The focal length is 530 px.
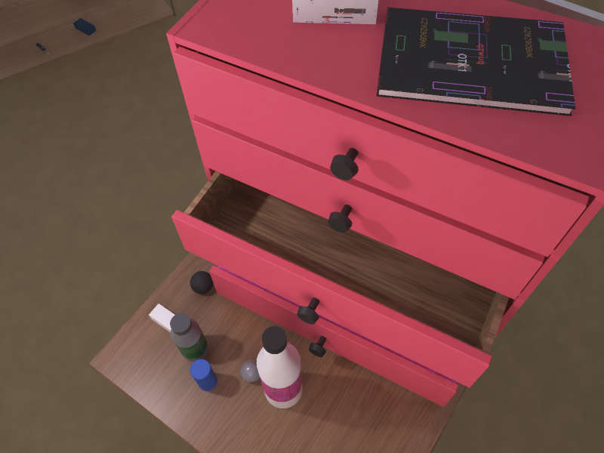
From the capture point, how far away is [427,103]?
0.483m

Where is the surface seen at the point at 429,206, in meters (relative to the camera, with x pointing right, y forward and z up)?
(0.127, 0.533, 0.020)

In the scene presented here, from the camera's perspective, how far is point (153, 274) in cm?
177.0

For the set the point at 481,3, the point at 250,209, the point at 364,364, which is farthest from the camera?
the point at 364,364

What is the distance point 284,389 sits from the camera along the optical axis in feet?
2.417

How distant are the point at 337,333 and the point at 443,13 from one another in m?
0.460

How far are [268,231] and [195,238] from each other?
11.2 centimetres

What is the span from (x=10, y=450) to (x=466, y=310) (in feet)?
4.589

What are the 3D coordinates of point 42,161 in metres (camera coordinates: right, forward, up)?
(-0.988, 2.035, 0.249)

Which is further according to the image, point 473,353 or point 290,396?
point 290,396

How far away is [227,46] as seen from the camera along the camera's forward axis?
1.735 ft

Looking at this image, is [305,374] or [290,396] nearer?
[290,396]

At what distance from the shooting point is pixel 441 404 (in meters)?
0.810

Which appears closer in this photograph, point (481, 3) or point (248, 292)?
point (481, 3)

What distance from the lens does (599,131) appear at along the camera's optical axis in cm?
46.1

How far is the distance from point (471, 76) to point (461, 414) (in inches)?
49.71

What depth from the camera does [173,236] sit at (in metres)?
1.845

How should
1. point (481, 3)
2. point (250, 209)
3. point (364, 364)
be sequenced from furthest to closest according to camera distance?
point (364, 364), point (250, 209), point (481, 3)

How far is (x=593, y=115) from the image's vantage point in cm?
47.1

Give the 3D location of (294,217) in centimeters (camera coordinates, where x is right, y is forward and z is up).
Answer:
(-1.0, 76.8, 1.4)

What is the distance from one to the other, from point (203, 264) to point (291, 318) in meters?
0.219

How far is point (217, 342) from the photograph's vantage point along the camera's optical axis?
887 millimetres

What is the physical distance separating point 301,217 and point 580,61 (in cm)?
39.8
